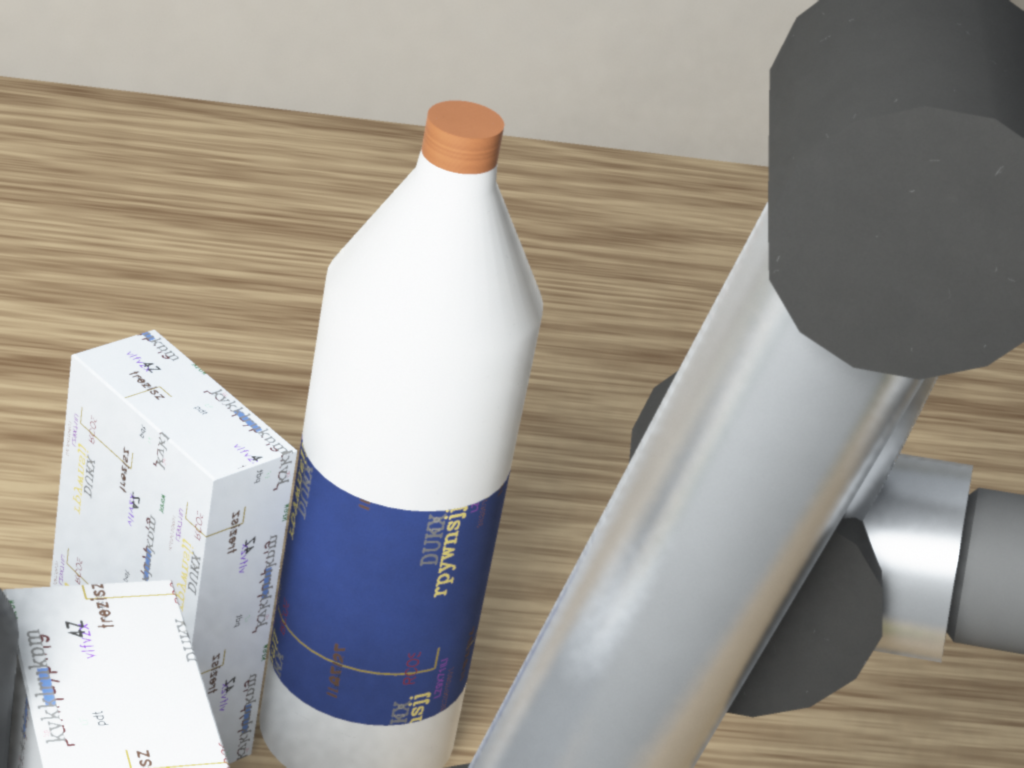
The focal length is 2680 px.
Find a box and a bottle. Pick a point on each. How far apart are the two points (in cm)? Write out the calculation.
Box: pixel (177, 508), depth ≈ 108.5 cm
Bottle: pixel (403, 464), depth ≈ 107.0 cm
Difference across the image ≈ 9.4 cm
Depth difference = 108.5 - 107.0 = 1.5 cm
Straight-line distance = sqrt(difference across the image^2 + depth difference^2) = sqrt(9.4^2 + 1.5^2) = 9.5 cm
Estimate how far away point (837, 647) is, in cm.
88.0
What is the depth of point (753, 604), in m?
0.84
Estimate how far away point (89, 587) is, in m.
0.93
